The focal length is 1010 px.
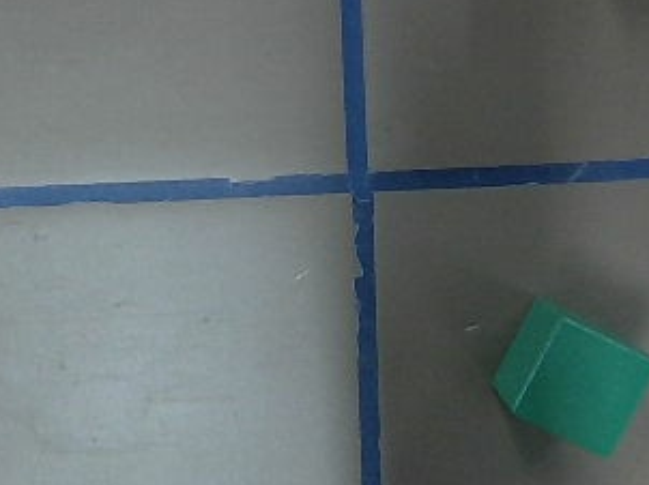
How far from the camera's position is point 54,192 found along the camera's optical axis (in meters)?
0.484

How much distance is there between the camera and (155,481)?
1.673 ft

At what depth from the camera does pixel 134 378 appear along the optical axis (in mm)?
501

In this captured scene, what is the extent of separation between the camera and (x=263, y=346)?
49.9cm

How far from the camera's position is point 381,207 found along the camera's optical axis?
1.601 feet

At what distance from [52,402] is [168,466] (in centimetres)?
6.7

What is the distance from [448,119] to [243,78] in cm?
9.9

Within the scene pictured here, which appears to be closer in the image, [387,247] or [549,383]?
[549,383]

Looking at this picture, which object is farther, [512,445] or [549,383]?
[512,445]

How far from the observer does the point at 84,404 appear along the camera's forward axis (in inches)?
19.80

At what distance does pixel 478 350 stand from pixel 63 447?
21.4cm

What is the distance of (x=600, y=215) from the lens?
19.31 inches

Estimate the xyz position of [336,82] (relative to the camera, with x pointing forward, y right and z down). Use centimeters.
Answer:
(47.7, 0.5, -7.6)

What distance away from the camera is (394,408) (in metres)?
0.505

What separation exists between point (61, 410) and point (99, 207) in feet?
0.349

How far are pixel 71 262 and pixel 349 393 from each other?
0.152 meters

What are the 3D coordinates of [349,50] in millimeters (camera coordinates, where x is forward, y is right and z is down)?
(474, 11, -91)

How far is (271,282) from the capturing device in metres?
0.494

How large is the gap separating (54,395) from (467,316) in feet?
0.688

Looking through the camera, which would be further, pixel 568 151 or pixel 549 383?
pixel 568 151

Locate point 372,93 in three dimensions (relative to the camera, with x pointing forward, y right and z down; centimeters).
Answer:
(47.8, 2.3, -7.1)
